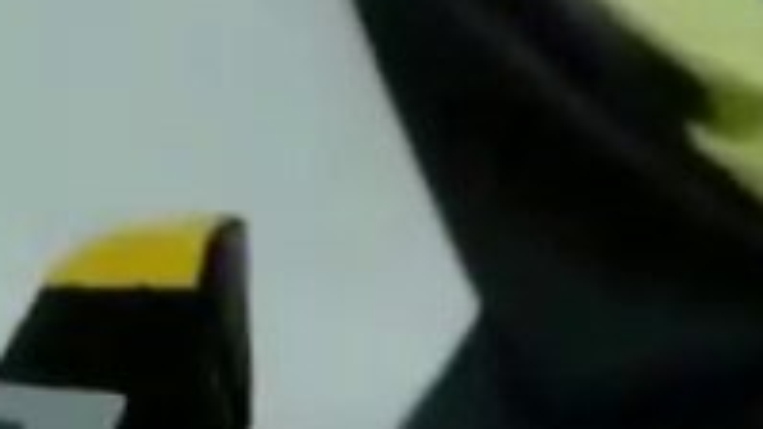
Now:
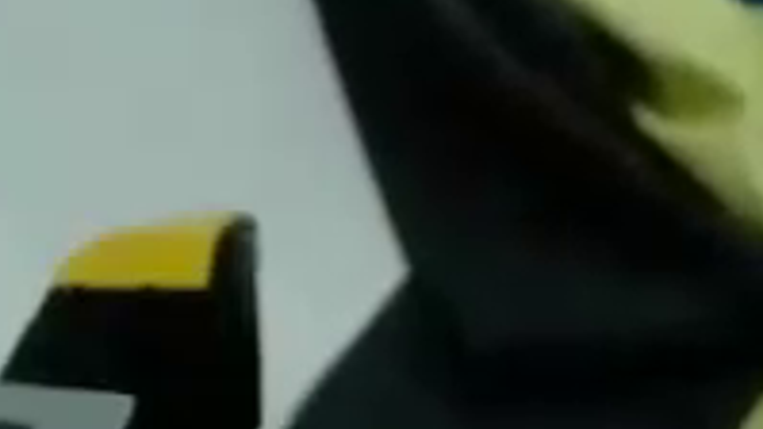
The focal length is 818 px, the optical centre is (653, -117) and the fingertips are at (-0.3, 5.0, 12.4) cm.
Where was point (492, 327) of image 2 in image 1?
[560, 359]
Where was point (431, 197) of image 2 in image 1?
[494, 230]
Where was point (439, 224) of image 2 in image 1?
[503, 257]
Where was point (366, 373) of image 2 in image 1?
[445, 414]
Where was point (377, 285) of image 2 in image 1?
[450, 324]
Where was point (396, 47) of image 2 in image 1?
[450, 78]
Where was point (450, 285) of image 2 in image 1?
[517, 319]
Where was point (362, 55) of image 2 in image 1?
[416, 87]
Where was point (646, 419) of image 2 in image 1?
out of view
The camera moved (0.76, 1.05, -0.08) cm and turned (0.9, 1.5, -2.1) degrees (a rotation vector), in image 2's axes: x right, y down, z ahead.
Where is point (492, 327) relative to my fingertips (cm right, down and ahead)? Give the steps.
In image 1: (560, 359)
Lens distortion: too large to triangulate
Depth ~ 16.9 cm
Right of the camera ~ -3.8 cm
Down from the camera ~ 10.4 cm
Offset = (right, down, depth) - fingertips = (-3.8, 10.4, 16.9) - (-0.3, 5.0, 12.4) = (-3.5, 5.4, 4.5) cm
Is that point where the fingertips would close? no
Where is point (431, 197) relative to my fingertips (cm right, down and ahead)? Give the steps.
In image 1: (494, 230)
Lens distortion: significant, but it mostly cancels in the depth
With the camera's turn undone = (494, 230) rotated by (-0.9, -1.5, 2.1) degrees = (457, 241)
Disparity in y = 241 - 197 = 44 px
Pixels from centre = 241 - (-117) = 358 px
Depth = (focal length * move down - pixels from centre * move ahead) / disparity = (818 * 1.05 - 358 * (-0.08)) / 44 = (858.9 - (-28.64)) / 44 = 887.54 / 44 = 20.2 cm
Right of the camera ~ -6.0 cm
Down from the camera ~ 8.4 cm
Offset = (right, down, depth) - fingertips = (-6.0, 8.4, 20.2) - (-0.3, 5.0, 12.4) = (-5.7, 3.4, 7.8) cm
Is that point where the fingertips would close? no
